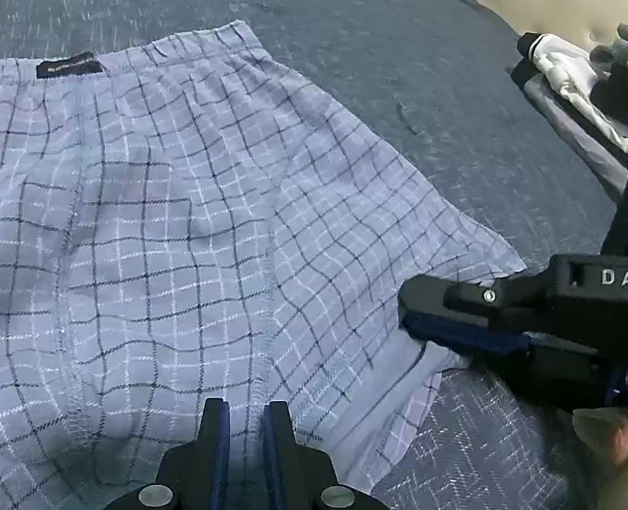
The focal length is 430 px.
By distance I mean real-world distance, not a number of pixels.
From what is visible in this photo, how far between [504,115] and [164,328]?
429mm

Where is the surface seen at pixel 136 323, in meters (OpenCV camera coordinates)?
(-0.054, 0.021, 0.123)

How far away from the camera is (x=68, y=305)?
0.376ft

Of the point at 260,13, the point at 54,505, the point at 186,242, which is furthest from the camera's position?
the point at 260,13

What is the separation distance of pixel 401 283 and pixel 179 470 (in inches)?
4.91

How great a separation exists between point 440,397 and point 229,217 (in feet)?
0.35

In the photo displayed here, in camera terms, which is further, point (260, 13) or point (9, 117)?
point (260, 13)

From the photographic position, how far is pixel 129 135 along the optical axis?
14.9 centimetres

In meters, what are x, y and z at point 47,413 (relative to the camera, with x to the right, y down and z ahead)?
(-0.067, 0.040, 0.088)

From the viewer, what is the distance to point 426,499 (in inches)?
4.95

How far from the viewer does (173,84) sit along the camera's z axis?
0.18 metres

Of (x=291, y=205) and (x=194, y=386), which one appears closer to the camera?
(x=194, y=386)

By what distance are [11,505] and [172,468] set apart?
0.05 meters

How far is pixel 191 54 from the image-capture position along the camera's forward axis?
20.1 centimetres

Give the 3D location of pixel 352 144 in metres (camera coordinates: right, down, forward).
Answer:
(0.020, -0.056, 0.213)

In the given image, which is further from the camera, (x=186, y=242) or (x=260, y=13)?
(x=260, y=13)

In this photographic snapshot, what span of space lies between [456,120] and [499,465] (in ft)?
0.90

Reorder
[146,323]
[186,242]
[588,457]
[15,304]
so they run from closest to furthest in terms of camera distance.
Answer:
[15,304] → [146,323] → [186,242] → [588,457]

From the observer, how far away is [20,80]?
0.477 ft

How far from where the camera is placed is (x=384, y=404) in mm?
144

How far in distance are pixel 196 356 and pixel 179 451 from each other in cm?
4.3

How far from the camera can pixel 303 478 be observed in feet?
0.25

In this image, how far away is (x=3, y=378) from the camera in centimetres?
8.8
